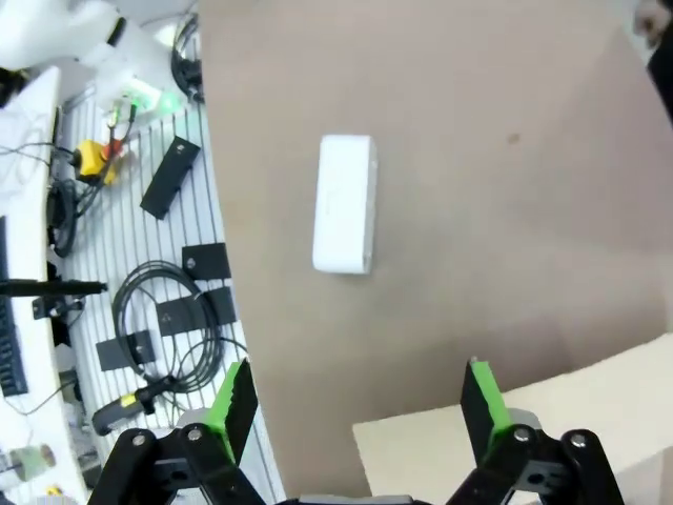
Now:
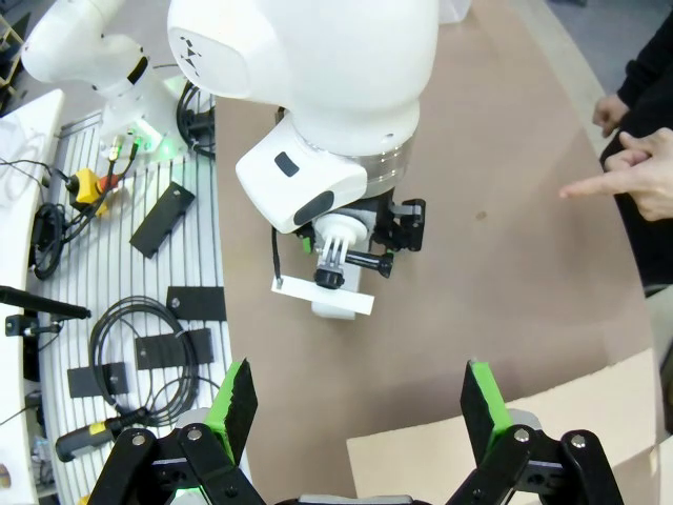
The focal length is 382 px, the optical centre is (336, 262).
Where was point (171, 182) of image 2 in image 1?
[175, 137]
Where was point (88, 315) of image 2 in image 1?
[105, 288]
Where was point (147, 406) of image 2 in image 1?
[174, 373]
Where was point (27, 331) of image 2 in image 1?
[53, 312]
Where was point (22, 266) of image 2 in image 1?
[41, 248]
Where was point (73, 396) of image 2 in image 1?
[104, 369]
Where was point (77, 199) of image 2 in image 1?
[81, 172]
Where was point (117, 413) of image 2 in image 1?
[146, 383]
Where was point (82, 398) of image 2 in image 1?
[113, 370]
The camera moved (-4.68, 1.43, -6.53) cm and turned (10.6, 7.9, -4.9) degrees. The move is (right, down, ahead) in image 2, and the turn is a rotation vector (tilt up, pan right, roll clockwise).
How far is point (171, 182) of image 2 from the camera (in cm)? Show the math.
Same point in image 1: (175, 137)
Lens distortion: too large to triangulate
Estimated depth ≈ 69.6 cm
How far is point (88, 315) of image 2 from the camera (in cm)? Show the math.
Same point in image 1: (105, 288)
Lens distortion: too large to triangulate
Estimated depth ≈ 57.0 cm
